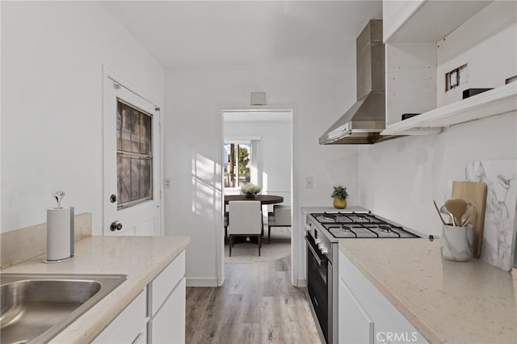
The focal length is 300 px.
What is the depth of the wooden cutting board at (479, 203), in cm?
133.0
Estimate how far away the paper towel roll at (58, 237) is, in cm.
129.3
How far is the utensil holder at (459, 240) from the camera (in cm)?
125.5
